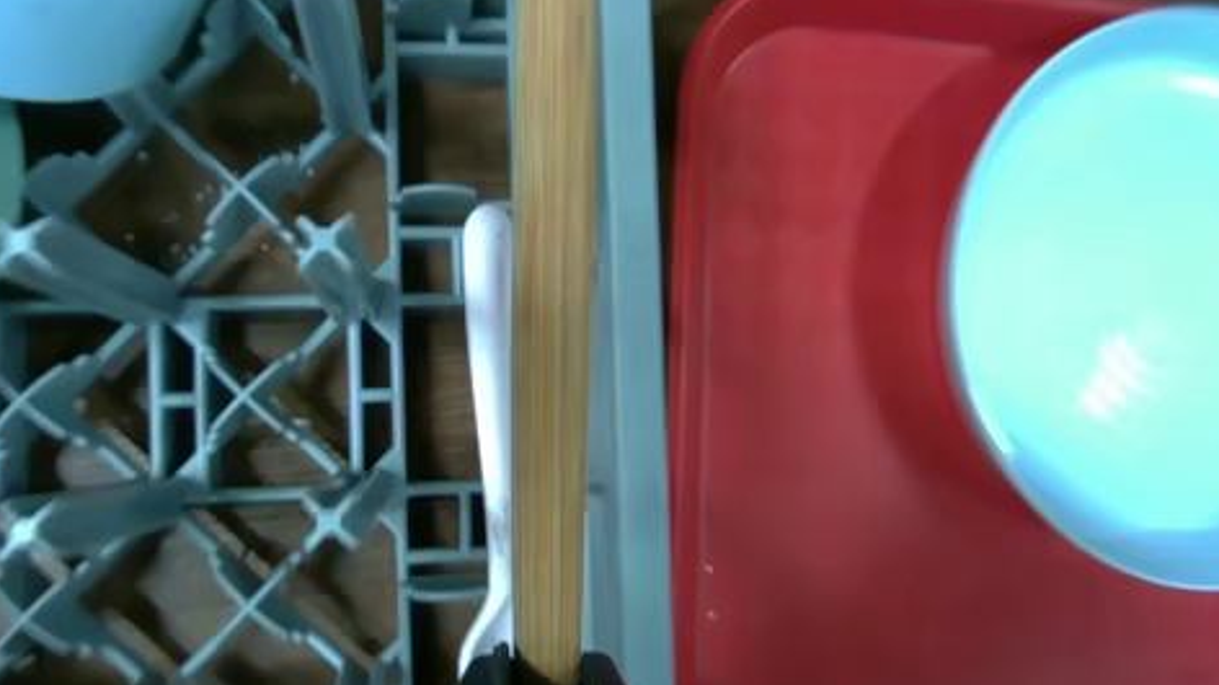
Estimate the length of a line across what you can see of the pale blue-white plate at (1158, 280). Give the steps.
Real size: about 17.9 cm
Opposite edges: (1159, 11), (1159, 580)
Size in the image = 580 - 11 = 569 px
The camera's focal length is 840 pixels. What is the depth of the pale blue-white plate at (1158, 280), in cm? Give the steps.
Depth = focal length * real size / size in the image = 840 * 17.9 / 569 = 26.4 cm
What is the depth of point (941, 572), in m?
0.27
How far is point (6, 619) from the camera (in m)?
0.23
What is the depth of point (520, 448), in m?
0.08
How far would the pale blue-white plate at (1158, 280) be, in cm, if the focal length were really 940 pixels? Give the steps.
Depth = focal length * real size / size in the image = 940 * 17.9 / 569 = 29.6 cm
